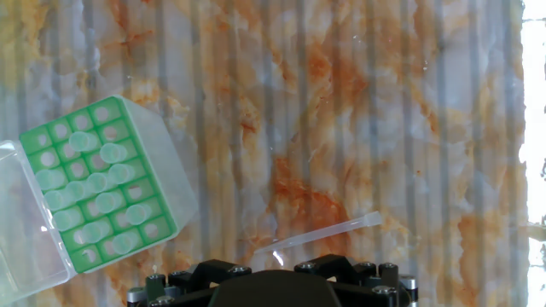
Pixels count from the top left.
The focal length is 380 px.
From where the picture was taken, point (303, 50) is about 447 millimetres away.
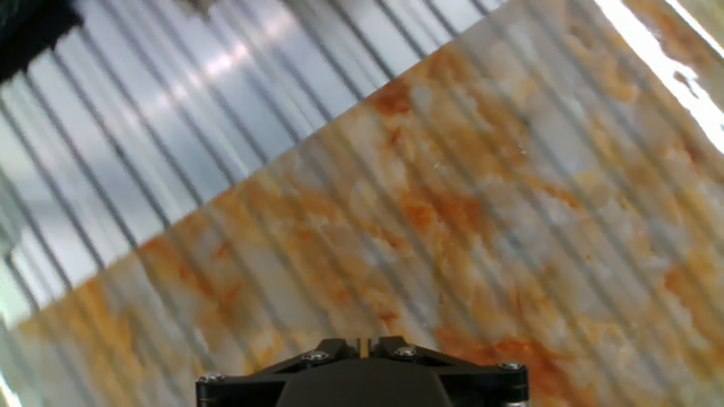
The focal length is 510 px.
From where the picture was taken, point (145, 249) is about 532 millimetres away.
